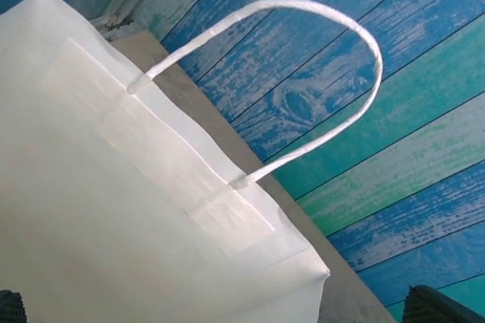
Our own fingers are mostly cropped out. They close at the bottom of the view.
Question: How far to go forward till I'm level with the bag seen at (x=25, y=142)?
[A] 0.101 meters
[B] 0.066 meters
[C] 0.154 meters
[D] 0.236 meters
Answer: C

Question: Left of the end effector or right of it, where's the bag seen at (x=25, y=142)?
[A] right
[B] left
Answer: B

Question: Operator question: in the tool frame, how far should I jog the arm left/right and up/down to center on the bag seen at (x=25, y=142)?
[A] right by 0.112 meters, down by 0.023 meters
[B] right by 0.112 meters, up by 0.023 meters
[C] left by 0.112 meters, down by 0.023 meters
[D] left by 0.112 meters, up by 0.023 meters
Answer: C

